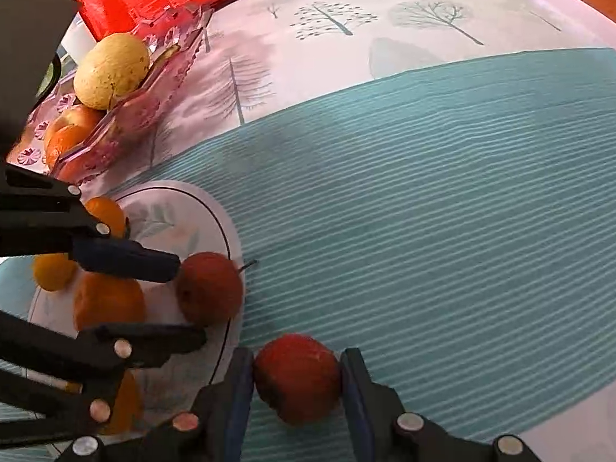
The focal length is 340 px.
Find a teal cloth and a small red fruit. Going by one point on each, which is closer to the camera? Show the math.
Teal cloth: at (509, 226), depth ~ 13.8 cm
Small red fruit: at (296, 371), depth ~ 10.6 cm
Depths: 10.6 < 13.8
Closer to the camera: small red fruit
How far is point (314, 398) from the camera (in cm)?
10.5
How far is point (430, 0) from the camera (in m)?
0.261
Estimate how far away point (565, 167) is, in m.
0.140
